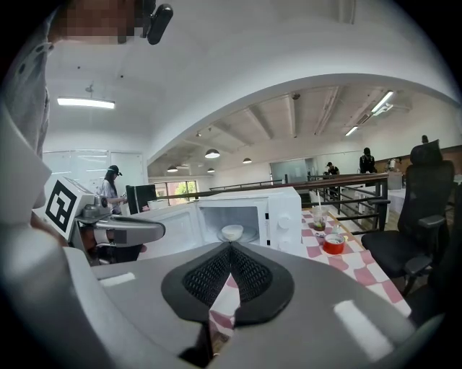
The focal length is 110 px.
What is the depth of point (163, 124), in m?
2.200
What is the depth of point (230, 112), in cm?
142.7
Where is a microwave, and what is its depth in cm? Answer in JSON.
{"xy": [278, 212], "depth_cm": 30.4}
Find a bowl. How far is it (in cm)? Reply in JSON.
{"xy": [232, 232], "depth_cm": 45.9}
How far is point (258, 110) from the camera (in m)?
3.298
